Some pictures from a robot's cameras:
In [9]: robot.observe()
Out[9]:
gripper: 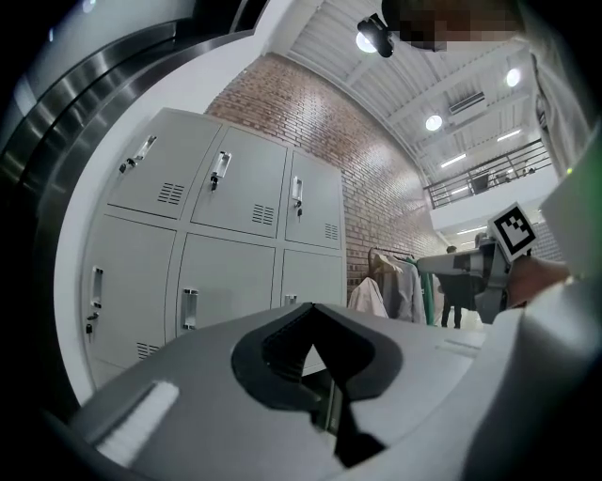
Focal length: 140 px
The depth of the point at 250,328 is 2.6 inches.
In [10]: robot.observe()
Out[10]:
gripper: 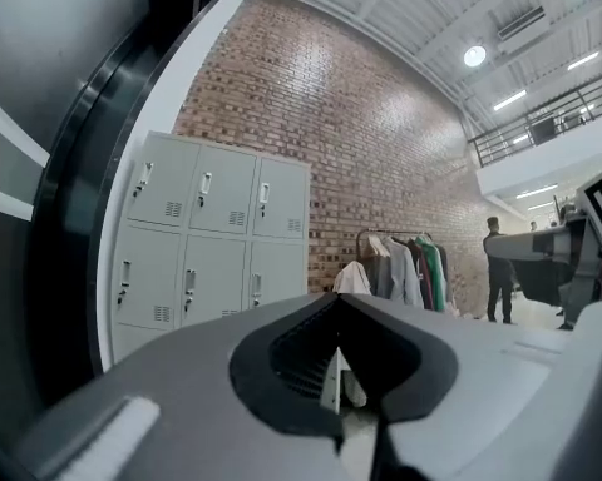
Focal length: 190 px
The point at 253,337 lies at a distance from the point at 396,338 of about 2.1 inches.
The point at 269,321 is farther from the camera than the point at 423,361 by 1.3 inches.
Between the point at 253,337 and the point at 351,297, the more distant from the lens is the point at 351,297.
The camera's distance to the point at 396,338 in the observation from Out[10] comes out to 2.6 inches.
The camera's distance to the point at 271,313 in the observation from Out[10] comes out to 3.5 inches.
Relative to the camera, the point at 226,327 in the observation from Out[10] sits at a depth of 3.0 inches.
